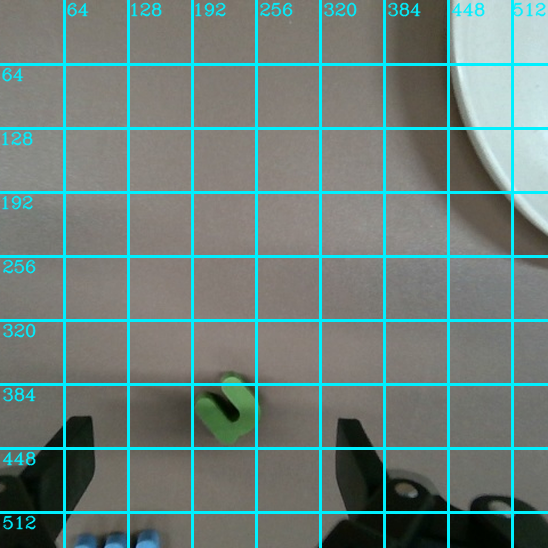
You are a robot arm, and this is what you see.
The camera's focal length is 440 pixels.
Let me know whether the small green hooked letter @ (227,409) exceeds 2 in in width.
Nope.
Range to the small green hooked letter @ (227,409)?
The camera is 7.5 in from the small green hooked letter @ (227,409).
